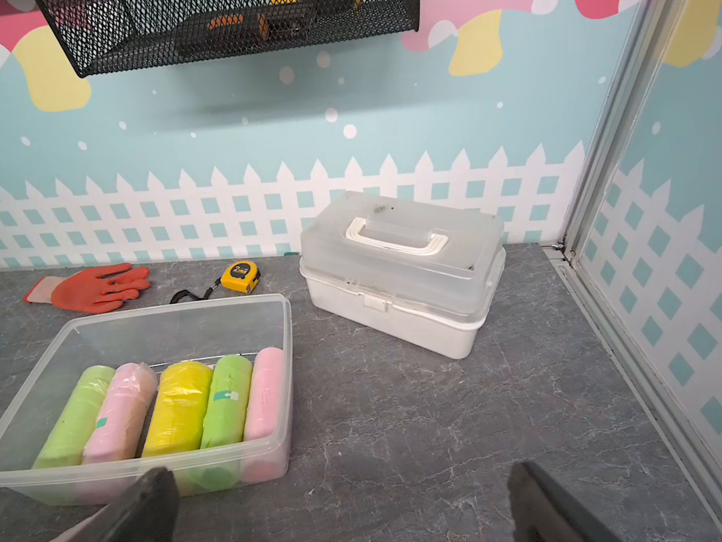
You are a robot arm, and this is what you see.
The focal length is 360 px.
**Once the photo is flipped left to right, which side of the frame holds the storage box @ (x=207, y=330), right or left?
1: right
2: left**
1

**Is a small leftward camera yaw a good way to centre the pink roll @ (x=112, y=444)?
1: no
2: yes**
2

